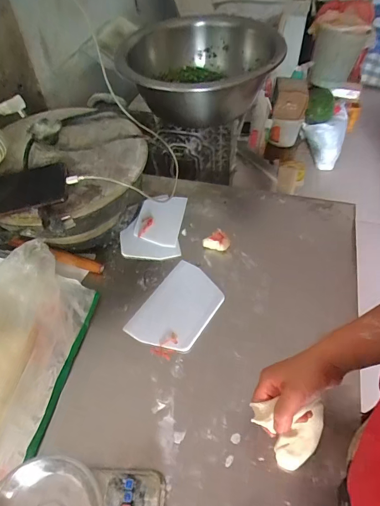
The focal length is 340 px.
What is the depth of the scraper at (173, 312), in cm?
67.5
